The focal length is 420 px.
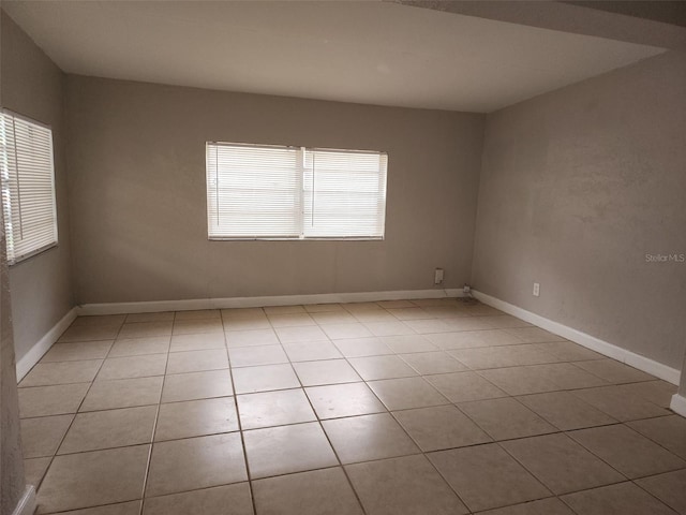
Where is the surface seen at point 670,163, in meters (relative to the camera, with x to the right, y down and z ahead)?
(2.23, -0.64, 2.84)

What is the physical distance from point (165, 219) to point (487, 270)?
3.56m

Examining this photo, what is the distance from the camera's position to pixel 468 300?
4.98 m

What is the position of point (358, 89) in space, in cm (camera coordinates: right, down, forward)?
(15, -158, 393)

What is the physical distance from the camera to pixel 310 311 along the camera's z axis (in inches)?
173

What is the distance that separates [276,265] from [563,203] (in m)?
2.87

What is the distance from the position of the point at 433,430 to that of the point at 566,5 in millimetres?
2100

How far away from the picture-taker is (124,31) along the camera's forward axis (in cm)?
270

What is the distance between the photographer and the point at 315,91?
4055 mm

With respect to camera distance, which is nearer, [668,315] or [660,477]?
[660,477]

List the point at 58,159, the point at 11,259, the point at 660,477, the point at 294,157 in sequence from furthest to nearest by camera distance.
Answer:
the point at 294,157 → the point at 58,159 → the point at 11,259 → the point at 660,477

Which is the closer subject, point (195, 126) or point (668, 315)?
point (668, 315)

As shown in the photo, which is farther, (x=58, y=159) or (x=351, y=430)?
(x=58, y=159)

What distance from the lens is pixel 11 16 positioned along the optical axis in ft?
8.27

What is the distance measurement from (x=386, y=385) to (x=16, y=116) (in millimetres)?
2956

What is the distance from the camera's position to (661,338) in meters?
2.93

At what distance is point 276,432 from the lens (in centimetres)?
216

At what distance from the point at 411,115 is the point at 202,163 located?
2.32m

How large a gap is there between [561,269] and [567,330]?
55 cm

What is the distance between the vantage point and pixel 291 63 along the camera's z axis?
324 cm

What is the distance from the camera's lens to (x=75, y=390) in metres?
2.57

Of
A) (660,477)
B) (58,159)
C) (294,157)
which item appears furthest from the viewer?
(294,157)

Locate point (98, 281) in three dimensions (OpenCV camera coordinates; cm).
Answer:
(-237, 23, 404)
